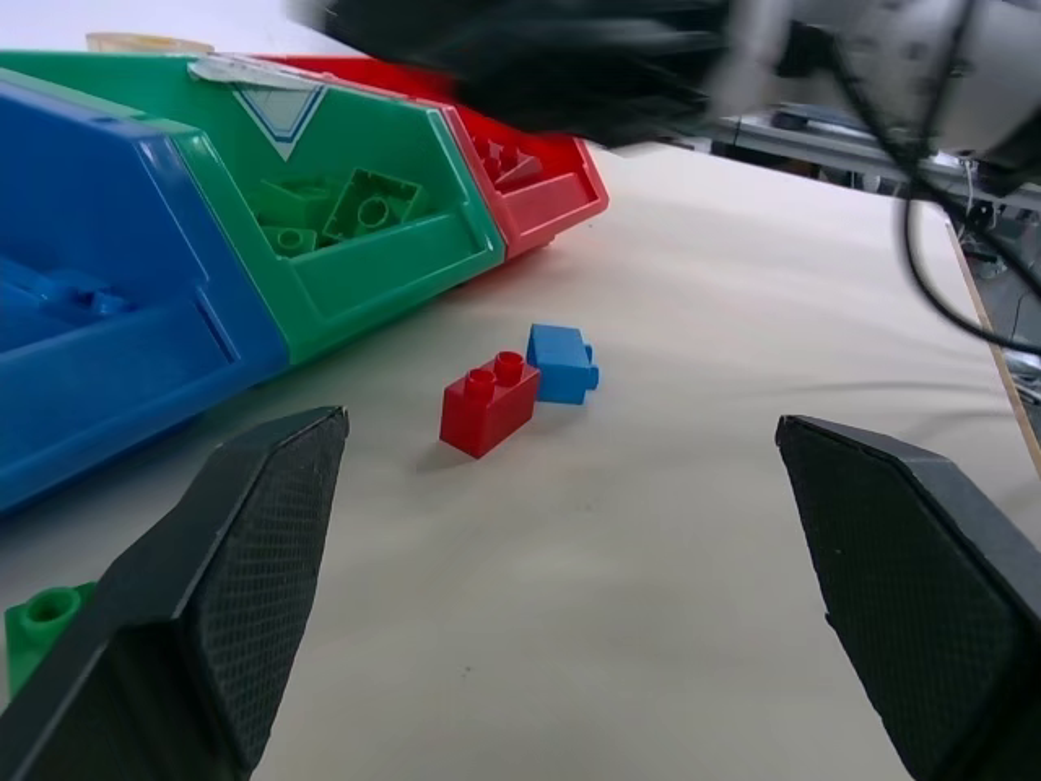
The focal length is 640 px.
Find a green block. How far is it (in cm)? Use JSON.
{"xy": [38, 622], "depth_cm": 11.8}
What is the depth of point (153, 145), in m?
0.171
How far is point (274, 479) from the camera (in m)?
0.074
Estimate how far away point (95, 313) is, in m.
0.188
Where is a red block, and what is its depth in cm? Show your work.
Location: (490, 402)
Endpoints: (441, 438), (535, 368)
Size in pixels = √((535 - 441)² + (438 - 368)²) = 117 px
Real size ≈ 4.0 cm
Depth = focal length × real size / size in pixels = 640 × 4.0 / 117 = 21.9 cm
